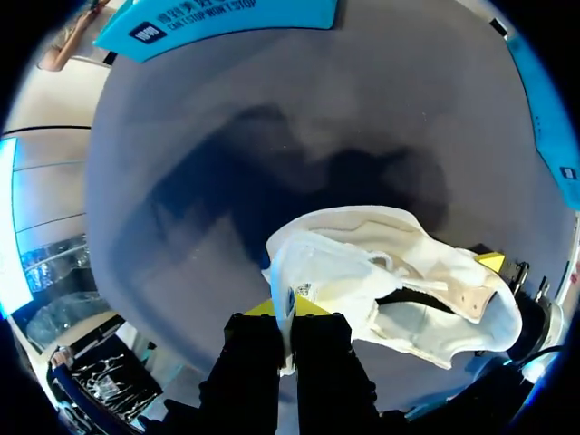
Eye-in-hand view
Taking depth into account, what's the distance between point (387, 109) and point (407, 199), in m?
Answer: About 0.095 m apart.
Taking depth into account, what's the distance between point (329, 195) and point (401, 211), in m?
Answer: About 0.072 m apart.
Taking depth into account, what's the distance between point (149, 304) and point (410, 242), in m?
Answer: About 0.439 m apart.
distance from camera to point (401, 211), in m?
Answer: Somewhere near 0.153 m.
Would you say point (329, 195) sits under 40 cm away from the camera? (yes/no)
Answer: yes
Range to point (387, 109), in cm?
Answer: Roughly 15.1 cm from the viewpoint.
